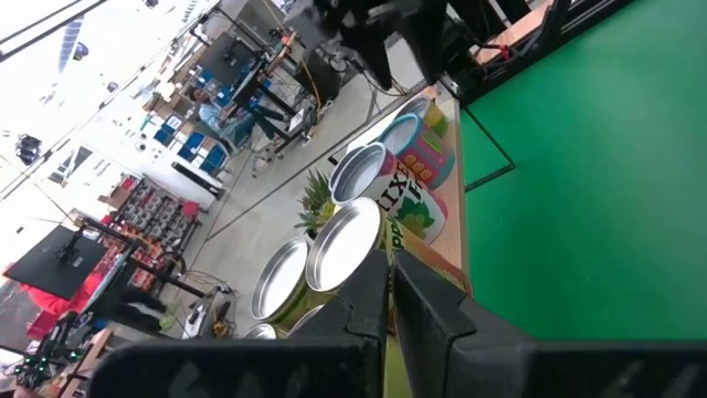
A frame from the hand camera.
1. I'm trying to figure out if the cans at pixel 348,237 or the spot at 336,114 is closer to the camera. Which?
The cans at pixel 348,237.
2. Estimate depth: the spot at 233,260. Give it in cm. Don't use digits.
Three hundred seventy-four centimetres.
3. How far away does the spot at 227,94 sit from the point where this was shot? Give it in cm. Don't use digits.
Three hundred ninety-nine centimetres.
